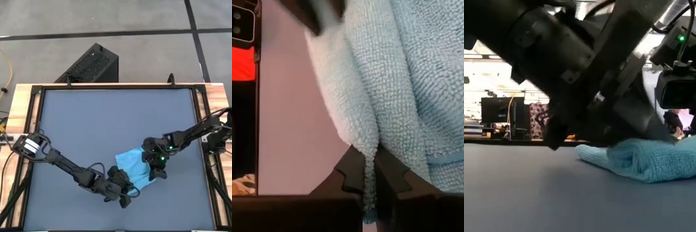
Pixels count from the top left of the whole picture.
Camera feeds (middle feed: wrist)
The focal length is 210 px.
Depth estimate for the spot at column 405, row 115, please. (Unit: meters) Around 0.099 m.
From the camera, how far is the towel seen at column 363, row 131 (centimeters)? Maybe 9.6 cm.
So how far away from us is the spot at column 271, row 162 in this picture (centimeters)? Around 21.3 cm.
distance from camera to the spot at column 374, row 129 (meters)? 0.098 m from the camera.
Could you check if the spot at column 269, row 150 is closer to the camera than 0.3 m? yes
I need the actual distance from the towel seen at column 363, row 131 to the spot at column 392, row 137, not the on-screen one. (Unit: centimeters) ~1.5 cm
